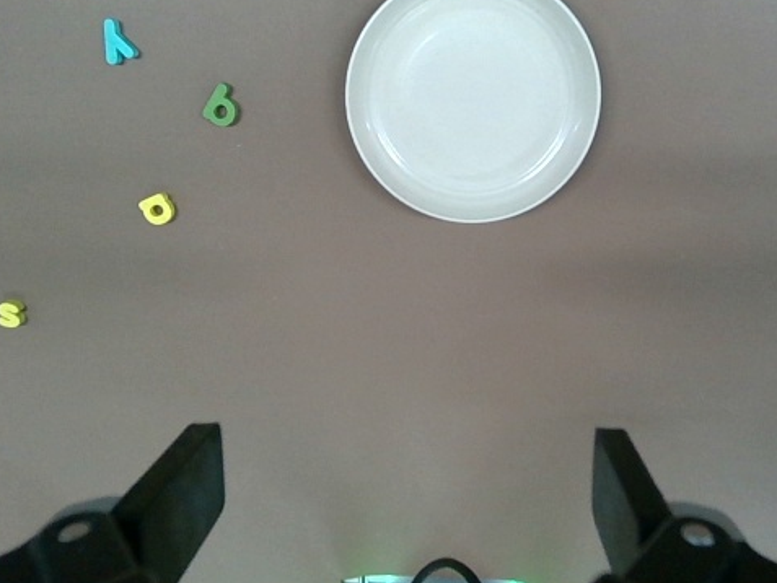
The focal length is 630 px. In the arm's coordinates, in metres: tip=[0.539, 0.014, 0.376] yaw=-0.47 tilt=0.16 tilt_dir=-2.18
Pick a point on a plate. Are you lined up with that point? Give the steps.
Plate: at (474, 72)
Where the gripper would land: (447, 163)
Gap right in the image: about 0.022 m
Gap up in the image: about 0.074 m
Image right, in the arm's axes = (cos(yaw), sin(yaw)) = (cos(-0.47), sin(-0.47)) = (0.892, -0.453)
Image up, in the arm's axes = (-sin(yaw), cos(yaw)) = (0.453, 0.892)
Move = gap right * image right + gap up * image up = 0.022 * (0.892, -0.453) + 0.074 * (0.453, 0.892) = (0.053, 0.056) m
Goal = tip + move = (0.539, 0.014) + (0.053, 0.056) = (0.592, 0.070) m
Distance to move = sqrt(0.053^2 + 0.056^2) = 0.077 m
Lined up (within 0.02 m)? 0.077 >= 0.02, so no
